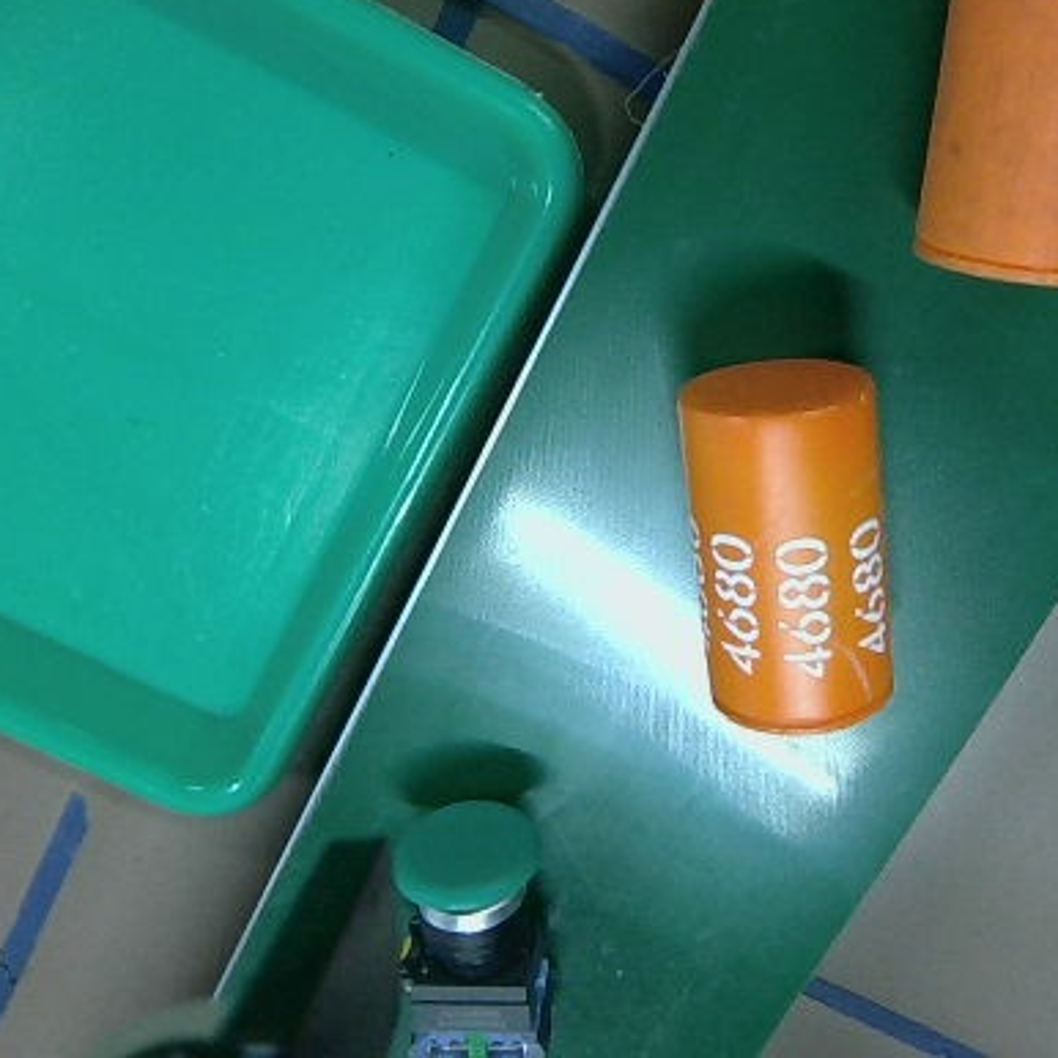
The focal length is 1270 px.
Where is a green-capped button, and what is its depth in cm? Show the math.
Position in the image: (470, 853)
Endpoints: (396, 856), (538, 856)
Size in pixels = 538 − 396 = 142 px
Physical size ≈ 3.8 cm
Depth = focal length × physical size / size in pixels = 1270 × 3.8 / 142 = 34.0 cm
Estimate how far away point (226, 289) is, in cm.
37.6
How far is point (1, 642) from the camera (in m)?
0.401
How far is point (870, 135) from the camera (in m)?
0.298
